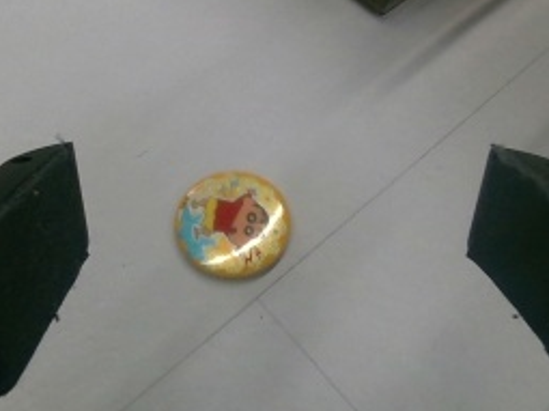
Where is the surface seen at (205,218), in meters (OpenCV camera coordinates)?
(-0.026, 0.005, 0.175)

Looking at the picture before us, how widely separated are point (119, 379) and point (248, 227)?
69 mm

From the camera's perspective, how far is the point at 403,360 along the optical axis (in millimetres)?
162

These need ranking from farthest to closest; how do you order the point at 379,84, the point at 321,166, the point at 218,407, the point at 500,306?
the point at 379,84 > the point at 321,166 > the point at 500,306 > the point at 218,407

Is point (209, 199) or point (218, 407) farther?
point (209, 199)

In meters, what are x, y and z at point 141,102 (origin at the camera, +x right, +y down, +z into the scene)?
(-0.059, -0.045, 0.202)

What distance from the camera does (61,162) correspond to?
84mm

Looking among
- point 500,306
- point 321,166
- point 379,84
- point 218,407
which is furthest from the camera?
point 379,84

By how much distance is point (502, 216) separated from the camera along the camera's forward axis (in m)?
0.089

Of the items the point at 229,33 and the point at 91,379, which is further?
the point at 229,33

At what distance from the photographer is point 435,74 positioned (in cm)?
22.0

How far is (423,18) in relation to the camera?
0.235 meters

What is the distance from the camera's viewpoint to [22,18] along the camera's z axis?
0.219 meters

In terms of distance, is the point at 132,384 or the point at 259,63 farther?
the point at 259,63

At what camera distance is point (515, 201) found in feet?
0.281

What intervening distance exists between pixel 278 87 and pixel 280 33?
0.033m

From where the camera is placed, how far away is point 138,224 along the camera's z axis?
0.177 metres

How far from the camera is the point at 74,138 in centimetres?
19.2

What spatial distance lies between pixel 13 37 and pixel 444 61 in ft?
0.665

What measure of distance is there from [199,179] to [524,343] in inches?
5.27

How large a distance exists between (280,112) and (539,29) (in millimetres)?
139

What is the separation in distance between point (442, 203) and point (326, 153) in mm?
50

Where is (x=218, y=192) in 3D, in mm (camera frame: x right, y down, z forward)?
(-22, -5, 180)
